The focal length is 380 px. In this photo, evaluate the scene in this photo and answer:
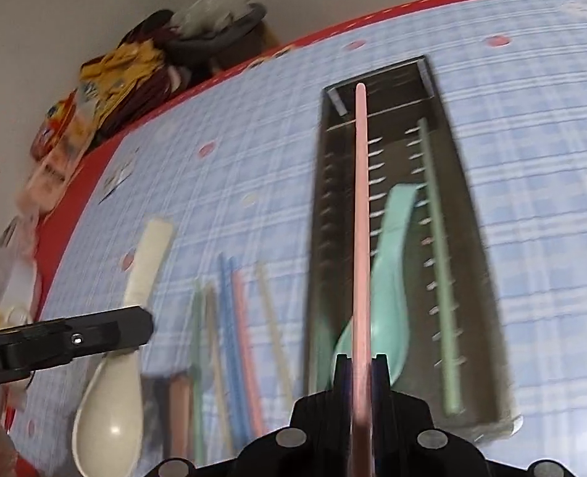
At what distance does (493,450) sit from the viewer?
0.14 meters

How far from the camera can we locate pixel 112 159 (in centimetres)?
66.8

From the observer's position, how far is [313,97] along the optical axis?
0.40 metres

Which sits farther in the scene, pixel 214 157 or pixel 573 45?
pixel 214 157

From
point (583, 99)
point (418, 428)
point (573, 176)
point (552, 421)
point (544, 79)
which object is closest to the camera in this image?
point (418, 428)

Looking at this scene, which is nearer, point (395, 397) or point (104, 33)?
point (395, 397)

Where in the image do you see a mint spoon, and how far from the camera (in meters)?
(389,283), 0.207 meters

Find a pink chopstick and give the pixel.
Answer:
[362,203]

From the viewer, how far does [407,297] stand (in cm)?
21.2

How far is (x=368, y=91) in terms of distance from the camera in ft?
1.01

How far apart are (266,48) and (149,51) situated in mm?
414

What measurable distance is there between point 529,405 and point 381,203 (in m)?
0.17

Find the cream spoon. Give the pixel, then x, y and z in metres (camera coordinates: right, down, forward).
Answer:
(115, 413), at (-0.094, 0.084, 0.162)

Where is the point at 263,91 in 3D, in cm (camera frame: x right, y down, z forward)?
(-4.5, -19.4, 47.5)

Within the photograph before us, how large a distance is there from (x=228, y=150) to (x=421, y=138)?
228 millimetres

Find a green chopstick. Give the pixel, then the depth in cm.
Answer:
(439, 252), 21.7 cm

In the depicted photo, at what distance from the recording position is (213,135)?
1.550ft

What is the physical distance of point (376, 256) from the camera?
21.8cm

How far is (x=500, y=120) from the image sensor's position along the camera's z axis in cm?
25.2

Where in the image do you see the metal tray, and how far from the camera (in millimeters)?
[324,252], 217 millimeters

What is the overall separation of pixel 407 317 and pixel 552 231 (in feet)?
0.33

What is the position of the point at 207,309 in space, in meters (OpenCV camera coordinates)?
(-0.070, 0.055, 0.296)
